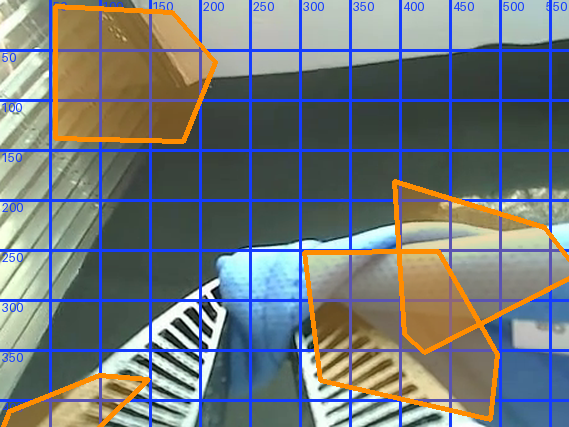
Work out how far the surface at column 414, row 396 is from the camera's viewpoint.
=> approximately 9.1 cm
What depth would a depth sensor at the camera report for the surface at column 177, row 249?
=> approximately 59.9 cm
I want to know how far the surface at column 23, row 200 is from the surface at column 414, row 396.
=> approximately 61.7 cm
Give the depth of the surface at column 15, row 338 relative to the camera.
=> approximately 61.0 cm
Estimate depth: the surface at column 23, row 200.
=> approximately 62.7 cm
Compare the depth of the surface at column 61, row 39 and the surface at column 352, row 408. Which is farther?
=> the surface at column 61, row 39
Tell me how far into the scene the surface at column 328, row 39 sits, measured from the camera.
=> approximately 67.4 cm
